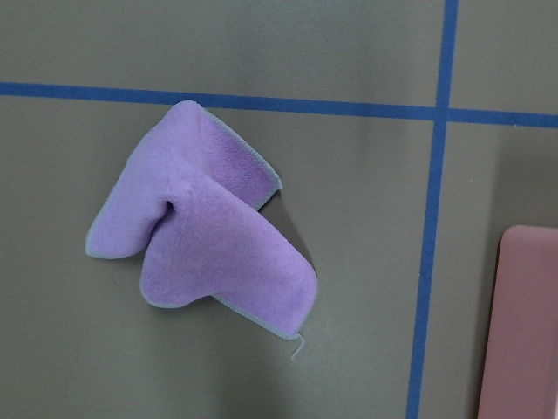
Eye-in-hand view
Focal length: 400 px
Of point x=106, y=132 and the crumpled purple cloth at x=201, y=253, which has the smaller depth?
crumpled purple cloth at x=201, y=253
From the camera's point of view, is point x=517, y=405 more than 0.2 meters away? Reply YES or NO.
YES
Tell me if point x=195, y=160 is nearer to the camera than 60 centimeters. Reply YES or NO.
YES
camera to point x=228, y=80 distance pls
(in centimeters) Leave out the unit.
30.9
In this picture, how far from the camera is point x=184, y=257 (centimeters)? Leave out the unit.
26.2
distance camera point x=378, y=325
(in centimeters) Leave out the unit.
32.1
